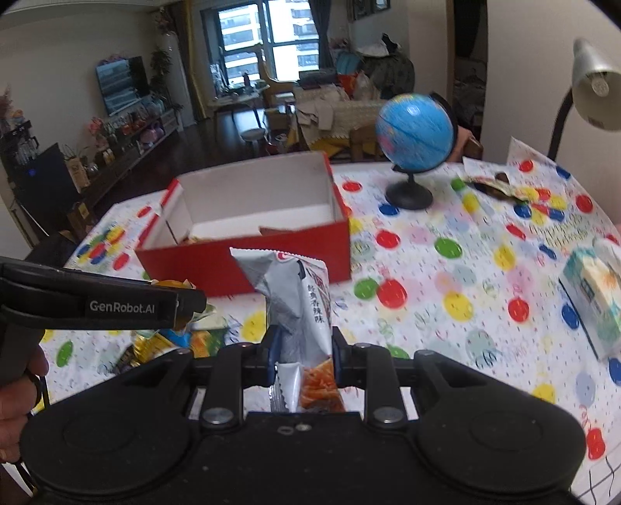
Measured from the camera, the spot at pixel (262, 125) is 129.7 inches away.
The range from the camera to the spot at pixel (331, 354) is 4.2 inches.
From the spot at pixel (196, 285) to the spot at pixel (349, 85) it is 89.2 inches.
The spot at pixel (106, 304) and the spot at pixel (196, 285) differ in depth, and the closer of them is the spot at pixel (106, 304).
The distance separating the spot at pixel (262, 125) and the spot at pixel (331, 354) is roughly 145.0 inches.
Measured from the camera, the farther of the spot at pixel (349, 85) and the spot at pixel (408, 39) is the spot at pixel (349, 85).
